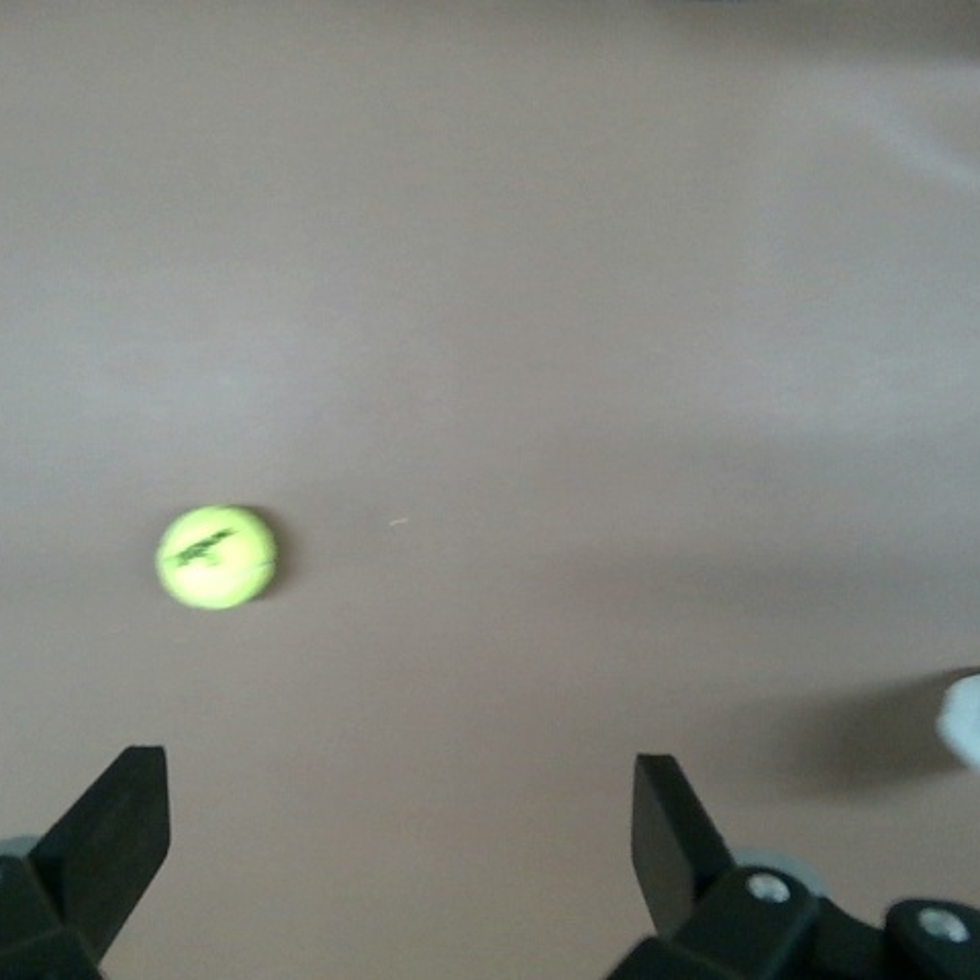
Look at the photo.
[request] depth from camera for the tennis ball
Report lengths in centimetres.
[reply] Maybe 50.7cm.
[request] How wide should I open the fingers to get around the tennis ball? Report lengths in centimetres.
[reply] roughly 7.5cm
